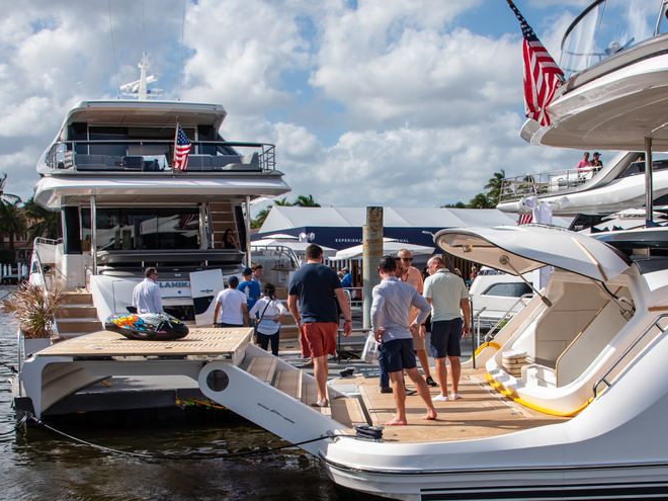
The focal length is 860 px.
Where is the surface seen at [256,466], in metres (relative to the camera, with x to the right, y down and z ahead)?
(-0.80, 2.23, 8.92)

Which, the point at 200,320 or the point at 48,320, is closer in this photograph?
the point at 48,320

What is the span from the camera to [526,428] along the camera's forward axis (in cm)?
704

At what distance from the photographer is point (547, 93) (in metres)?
9.14

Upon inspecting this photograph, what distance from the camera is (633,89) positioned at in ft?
23.3

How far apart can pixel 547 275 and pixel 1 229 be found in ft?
246

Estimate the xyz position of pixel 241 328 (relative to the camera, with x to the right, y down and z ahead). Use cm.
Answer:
(-116, 98, 1089)

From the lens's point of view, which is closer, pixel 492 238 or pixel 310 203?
pixel 492 238

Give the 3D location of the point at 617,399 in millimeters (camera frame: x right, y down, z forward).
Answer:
(2046, 1073, 6095)

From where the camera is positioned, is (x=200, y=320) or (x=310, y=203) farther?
(x=310, y=203)

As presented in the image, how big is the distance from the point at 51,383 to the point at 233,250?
20.9 ft

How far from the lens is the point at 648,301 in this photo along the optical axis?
6.74m

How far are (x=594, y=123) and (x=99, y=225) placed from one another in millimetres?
11195

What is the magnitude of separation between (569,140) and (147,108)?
983 centimetres

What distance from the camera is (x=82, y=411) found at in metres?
10.3

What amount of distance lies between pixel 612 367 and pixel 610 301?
152 centimetres

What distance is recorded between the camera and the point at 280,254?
2089 centimetres

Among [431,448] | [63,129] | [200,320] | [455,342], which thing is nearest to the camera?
[431,448]

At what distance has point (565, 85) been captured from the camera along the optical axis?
8.43 metres

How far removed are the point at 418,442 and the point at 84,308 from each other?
938 centimetres

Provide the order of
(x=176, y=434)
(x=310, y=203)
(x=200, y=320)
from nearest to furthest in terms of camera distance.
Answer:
(x=176, y=434)
(x=200, y=320)
(x=310, y=203)

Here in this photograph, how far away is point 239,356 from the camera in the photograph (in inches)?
320

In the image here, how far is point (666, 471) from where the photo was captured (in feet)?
19.9
